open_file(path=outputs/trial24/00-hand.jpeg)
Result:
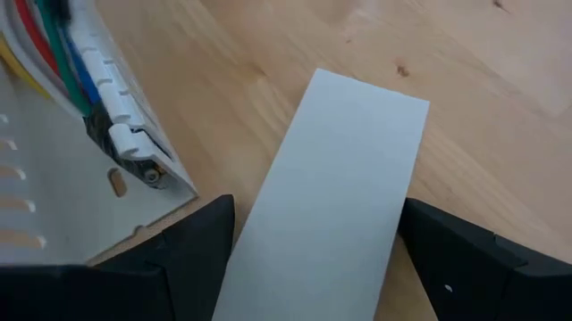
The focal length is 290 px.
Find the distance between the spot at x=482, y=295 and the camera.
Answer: about 6.5 cm
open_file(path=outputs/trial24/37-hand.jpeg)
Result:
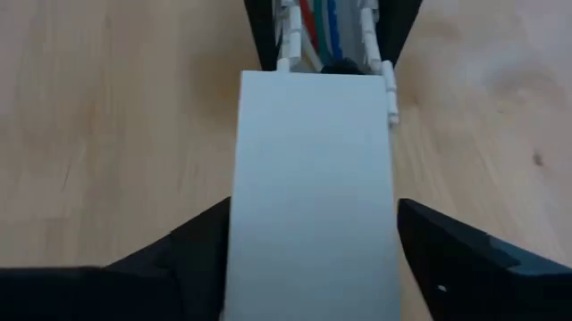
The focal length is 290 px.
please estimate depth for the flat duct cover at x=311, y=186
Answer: about 8.2 cm
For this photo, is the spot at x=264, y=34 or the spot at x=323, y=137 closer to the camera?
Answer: the spot at x=323, y=137
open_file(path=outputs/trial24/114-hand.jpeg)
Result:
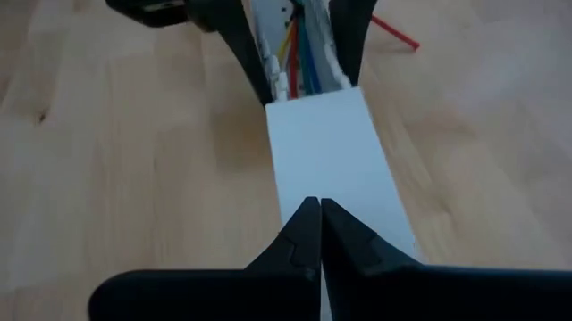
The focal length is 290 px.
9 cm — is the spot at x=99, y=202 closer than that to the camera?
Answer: no
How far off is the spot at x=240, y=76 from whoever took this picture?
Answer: about 24.2 cm
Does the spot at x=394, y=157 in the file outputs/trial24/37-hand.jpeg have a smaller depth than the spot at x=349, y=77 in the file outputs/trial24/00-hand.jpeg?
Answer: no
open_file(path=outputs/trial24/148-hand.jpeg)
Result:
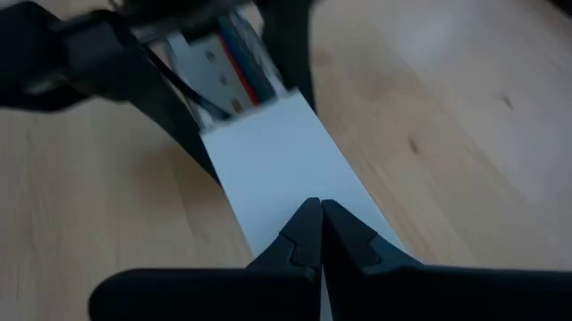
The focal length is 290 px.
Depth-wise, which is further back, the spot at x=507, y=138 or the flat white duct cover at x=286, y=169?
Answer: the spot at x=507, y=138
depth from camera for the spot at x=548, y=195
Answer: about 14.7 cm
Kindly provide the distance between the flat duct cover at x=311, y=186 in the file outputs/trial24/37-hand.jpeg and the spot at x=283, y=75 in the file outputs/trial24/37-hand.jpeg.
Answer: about 3.6 cm
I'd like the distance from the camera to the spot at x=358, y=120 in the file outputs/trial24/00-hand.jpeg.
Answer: about 10.5 cm
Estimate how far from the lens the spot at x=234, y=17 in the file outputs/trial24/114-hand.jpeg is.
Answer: about 14.5 cm
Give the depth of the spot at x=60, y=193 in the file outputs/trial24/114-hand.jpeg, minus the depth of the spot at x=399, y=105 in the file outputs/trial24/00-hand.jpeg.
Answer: 9.2 cm
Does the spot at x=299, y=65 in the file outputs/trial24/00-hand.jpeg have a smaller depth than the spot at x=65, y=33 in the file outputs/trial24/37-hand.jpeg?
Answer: yes
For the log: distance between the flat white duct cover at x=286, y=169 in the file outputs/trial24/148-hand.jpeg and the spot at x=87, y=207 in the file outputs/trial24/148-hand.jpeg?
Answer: about 12.7 cm
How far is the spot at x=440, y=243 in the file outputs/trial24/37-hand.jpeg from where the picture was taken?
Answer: about 7.8 cm
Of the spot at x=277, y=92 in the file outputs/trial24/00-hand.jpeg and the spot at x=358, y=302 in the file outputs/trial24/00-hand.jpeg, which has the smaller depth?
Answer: the spot at x=358, y=302 in the file outputs/trial24/00-hand.jpeg
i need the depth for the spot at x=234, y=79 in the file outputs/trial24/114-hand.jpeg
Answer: about 24.1 cm
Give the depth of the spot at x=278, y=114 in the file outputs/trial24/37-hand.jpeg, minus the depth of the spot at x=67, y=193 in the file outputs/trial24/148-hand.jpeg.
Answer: -8.0 cm
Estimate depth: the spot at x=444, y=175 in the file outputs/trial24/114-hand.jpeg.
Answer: about 18.2 cm
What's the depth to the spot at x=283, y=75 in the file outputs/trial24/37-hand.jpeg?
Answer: about 9.0 cm
